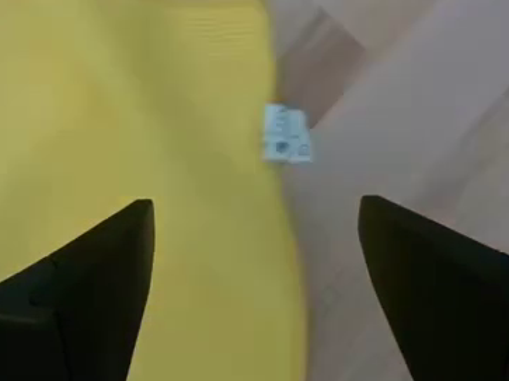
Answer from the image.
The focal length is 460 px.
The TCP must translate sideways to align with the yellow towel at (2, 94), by four inches to the left.
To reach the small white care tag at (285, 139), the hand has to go right.
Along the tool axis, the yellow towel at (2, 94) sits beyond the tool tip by three inches.
